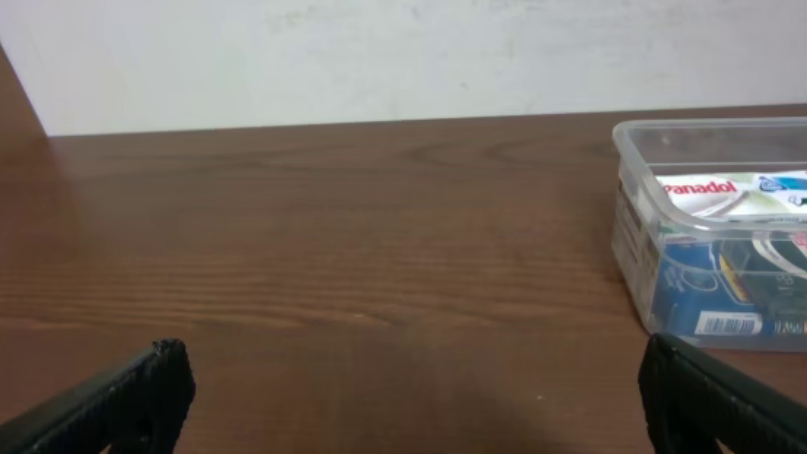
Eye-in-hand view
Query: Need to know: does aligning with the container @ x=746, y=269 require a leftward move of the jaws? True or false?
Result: false
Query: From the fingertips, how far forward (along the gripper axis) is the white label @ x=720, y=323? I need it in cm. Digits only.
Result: 14.6
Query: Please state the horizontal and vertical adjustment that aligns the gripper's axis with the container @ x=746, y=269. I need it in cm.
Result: right 18.7, then down 7.8
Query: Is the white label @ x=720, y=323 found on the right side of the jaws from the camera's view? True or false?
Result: true
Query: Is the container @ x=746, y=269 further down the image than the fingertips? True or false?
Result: false
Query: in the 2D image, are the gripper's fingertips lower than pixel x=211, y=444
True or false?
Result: false
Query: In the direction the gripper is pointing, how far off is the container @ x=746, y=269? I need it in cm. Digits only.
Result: 14.0
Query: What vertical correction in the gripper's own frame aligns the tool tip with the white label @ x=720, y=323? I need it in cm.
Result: down 12.0
